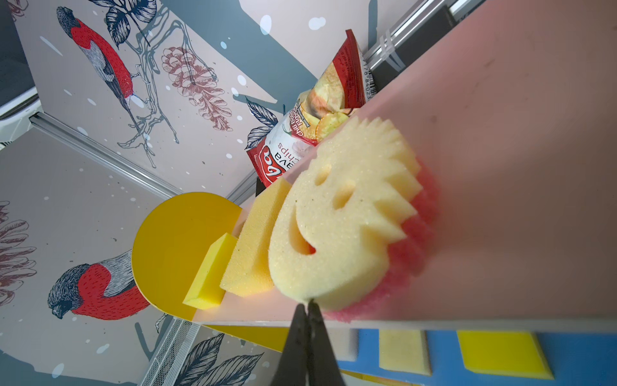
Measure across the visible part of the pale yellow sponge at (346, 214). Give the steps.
Real span ≈ 9.1 cm
Opposite edges: (298, 301), (395, 128)
Span in pixels = √((395 - 298)² + (301 - 128)²) = 198 px
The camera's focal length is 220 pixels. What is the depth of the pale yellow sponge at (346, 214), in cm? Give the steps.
Depth = focal length · real span / span in pixels = 220 · 9.1 / 198 = 10.1 cm
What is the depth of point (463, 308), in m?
0.078
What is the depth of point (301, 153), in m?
0.317
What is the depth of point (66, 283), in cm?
55.1
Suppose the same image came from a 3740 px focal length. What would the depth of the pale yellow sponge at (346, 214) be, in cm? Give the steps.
Depth = focal length · real span / span in pixels = 3740 · 9.1 / 198 = 171.9 cm
